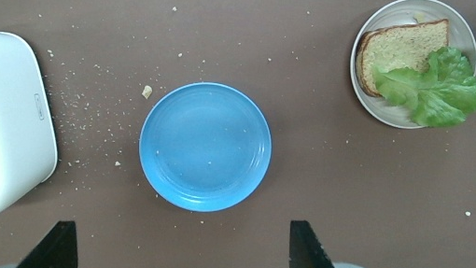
From the middle of the image, which direction, left or right, should a sideways sweep go so that it reaches the border having never met the ruffled lettuce leaf?
left
Sliding the camera sideways to get the beige plate at <411, 10> out of the shot quickest, which way should it move, left or right?
left
To bring the ruffled lettuce leaf to the middle of the view, should the viewport pan left or right?
right
